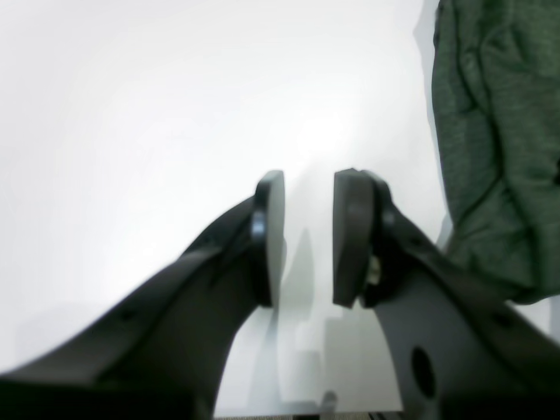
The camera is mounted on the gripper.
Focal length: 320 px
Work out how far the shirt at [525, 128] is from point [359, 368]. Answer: 16.0cm
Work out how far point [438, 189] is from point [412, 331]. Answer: 12.6cm
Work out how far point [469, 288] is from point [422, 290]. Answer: 1.1cm
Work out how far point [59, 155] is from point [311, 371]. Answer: 16.7cm
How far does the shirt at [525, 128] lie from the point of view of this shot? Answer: 15.4cm
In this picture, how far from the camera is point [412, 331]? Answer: 7.5cm
